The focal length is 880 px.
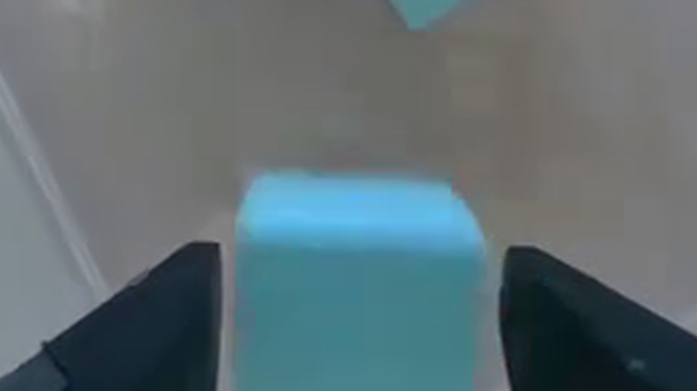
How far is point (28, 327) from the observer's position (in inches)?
5.93

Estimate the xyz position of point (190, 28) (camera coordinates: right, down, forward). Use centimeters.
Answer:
(-2.6, -2.8, 14.1)

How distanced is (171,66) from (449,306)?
2.33 inches

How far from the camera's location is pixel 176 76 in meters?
0.143

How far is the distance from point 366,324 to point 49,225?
5.8 cm

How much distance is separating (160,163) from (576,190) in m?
0.073

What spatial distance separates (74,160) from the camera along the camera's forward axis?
0.144m

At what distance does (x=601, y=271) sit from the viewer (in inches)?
6.37

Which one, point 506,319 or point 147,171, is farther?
point 147,171

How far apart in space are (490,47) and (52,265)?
84mm

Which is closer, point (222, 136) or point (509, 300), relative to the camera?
point (509, 300)

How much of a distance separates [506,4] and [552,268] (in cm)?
6.3

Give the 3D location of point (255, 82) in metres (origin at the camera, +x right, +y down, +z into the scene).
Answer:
(-0.016, -0.019, 0.145)

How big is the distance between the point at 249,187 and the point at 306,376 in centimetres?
3.6

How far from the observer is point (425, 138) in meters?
0.151

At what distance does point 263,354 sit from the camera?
127 millimetres

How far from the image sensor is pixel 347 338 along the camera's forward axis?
0.128 m

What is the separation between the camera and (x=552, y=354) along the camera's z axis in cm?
9.2

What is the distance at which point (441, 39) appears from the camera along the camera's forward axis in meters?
0.147

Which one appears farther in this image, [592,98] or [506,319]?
[592,98]

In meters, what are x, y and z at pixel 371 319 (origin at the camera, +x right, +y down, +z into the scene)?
(0.003, 0.018, 0.128)
